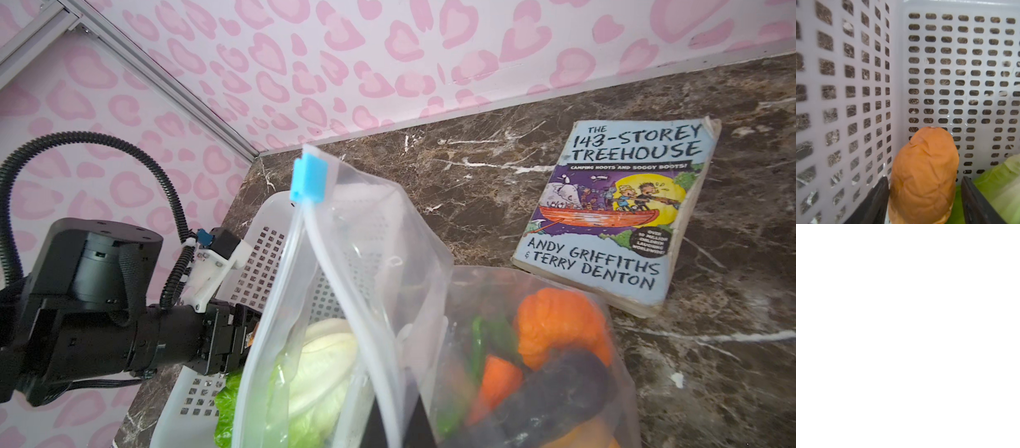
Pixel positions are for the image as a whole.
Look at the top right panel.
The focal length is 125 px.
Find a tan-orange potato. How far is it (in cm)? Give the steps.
Location: (924, 164)
Edge pixels: (891, 173), (956, 179)
Apparent size = sqrt((956 - 891)^2 + (179 - 173)^2) = 65 px
Actual size ≈ 4.7 cm
Depth = focal length * actual size / apparent size = 125 * 4.7 / 65 = 9.0 cm
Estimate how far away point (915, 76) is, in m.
0.127
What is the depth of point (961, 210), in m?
0.105
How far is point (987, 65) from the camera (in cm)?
12.9
